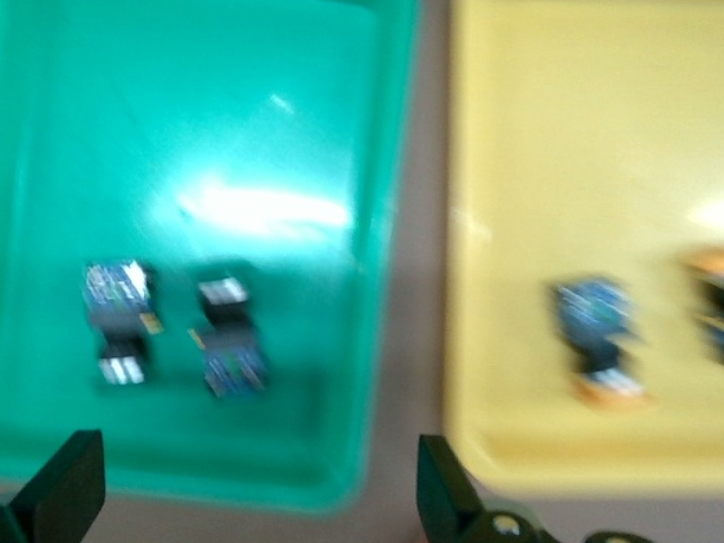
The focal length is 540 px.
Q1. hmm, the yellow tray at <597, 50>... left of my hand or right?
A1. right

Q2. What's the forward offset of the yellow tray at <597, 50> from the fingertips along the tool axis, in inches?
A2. 8.1

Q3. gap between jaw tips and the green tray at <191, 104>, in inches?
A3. 9.6

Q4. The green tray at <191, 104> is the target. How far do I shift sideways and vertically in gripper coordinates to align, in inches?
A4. left by 2.3, then up by 5.2

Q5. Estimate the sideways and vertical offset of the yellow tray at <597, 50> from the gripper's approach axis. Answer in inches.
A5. right by 8.2, then up by 6.7

